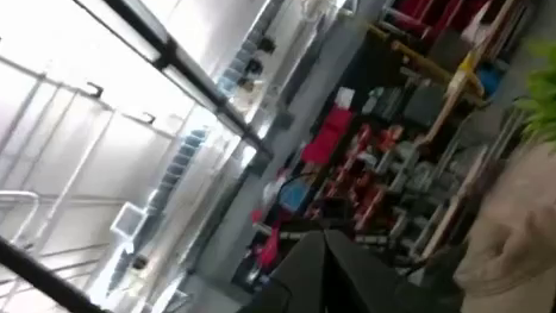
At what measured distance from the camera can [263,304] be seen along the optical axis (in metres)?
0.063

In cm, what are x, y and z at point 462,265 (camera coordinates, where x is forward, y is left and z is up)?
(49.2, -24.2, -14.4)

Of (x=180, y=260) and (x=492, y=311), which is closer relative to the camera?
(x=492, y=311)

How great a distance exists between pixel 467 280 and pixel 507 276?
0.069m

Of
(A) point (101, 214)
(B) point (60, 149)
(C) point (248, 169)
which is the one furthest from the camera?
(C) point (248, 169)

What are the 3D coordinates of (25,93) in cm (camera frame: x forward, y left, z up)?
(238.3, 154.7, 38.4)

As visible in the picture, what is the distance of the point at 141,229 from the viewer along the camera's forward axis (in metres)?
3.814

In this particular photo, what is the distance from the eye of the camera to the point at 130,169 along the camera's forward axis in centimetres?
362.5

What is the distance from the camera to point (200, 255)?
13.465 ft

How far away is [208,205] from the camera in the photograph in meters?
4.076

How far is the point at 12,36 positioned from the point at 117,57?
30.68 inches

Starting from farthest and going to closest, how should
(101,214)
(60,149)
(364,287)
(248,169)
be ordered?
1. (248,169)
2. (101,214)
3. (60,149)
4. (364,287)

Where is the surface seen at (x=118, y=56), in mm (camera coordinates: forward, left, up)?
(2852, 1162, 724)

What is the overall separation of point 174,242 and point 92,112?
5.454 feet

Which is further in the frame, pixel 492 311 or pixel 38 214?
pixel 38 214

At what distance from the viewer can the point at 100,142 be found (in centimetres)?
310.4

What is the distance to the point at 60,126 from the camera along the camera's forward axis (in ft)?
8.879

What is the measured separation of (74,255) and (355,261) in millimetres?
3970

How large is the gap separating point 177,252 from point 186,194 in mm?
635

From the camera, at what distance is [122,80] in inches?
118.72

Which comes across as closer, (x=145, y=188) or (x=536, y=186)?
(x=536, y=186)

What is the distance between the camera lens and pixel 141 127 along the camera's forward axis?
11.362 feet
